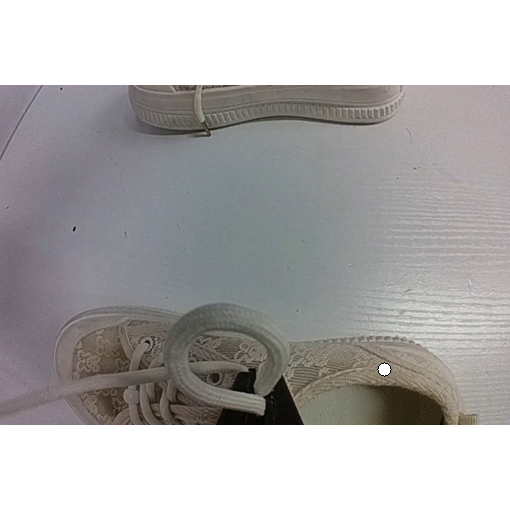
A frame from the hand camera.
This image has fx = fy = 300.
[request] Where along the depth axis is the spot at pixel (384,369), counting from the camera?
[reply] About 98 millimeters
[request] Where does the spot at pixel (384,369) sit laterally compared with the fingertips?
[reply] 46 millimeters to the right
